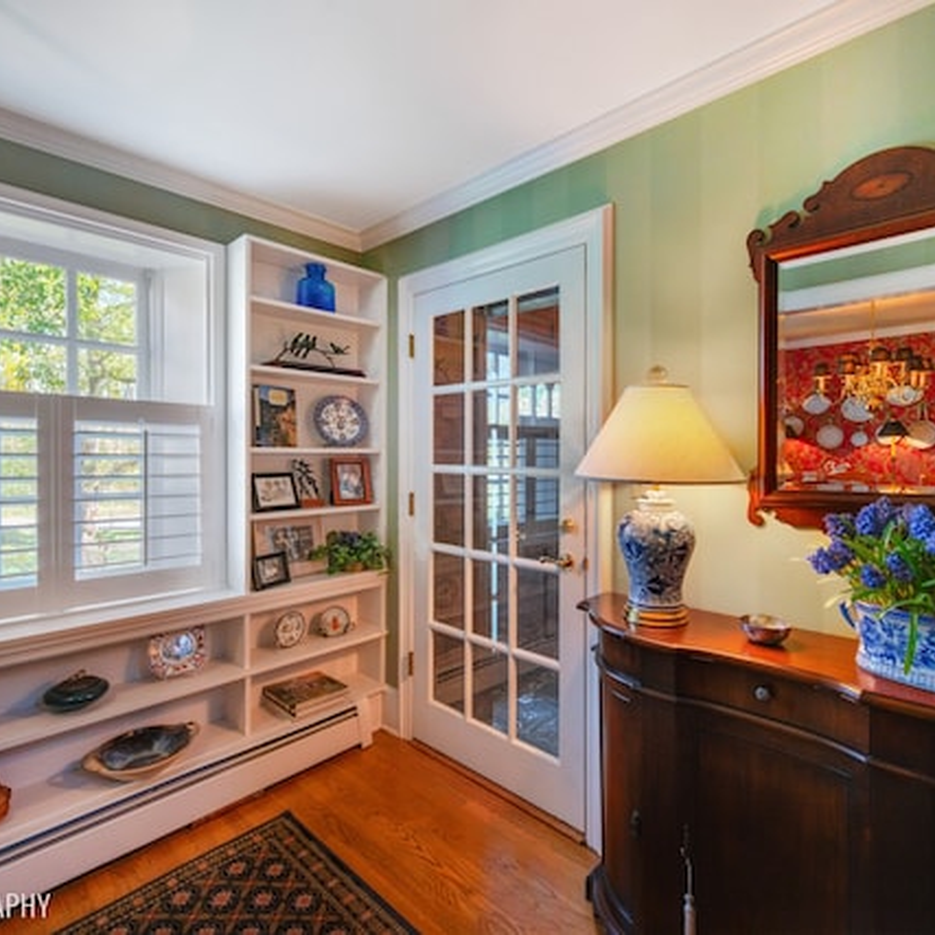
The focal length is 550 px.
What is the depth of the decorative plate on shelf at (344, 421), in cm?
256.4
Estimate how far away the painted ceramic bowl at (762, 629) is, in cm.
130.4
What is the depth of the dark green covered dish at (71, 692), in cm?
179.0
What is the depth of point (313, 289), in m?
2.42
